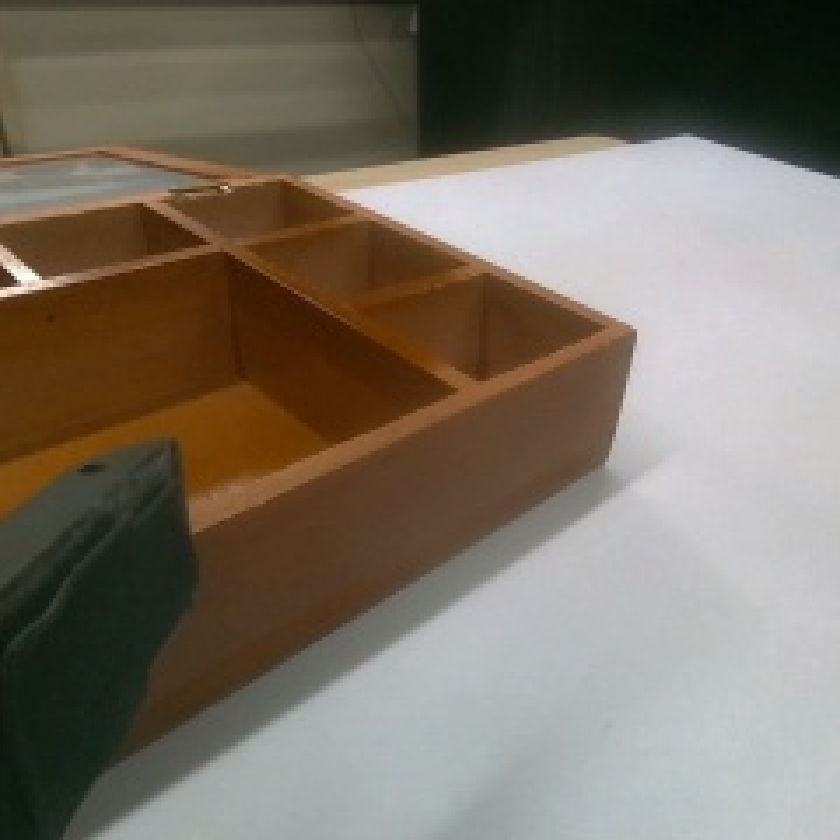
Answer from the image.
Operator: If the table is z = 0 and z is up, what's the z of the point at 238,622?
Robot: 2.2 cm
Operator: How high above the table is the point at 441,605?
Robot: 0.0 cm
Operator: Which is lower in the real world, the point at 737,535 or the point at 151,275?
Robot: the point at 737,535
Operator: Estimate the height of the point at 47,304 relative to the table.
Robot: 4.7 cm
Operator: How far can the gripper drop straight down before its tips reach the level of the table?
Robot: 8.6 cm
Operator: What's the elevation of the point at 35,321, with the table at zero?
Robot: 4.3 cm
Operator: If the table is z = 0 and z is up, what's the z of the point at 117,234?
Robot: 3.9 cm
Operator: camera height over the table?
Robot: 15.5 cm
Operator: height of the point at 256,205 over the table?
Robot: 4.0 cm
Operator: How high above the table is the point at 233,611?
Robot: 2.7 cm
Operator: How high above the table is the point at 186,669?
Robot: 1.7 cm
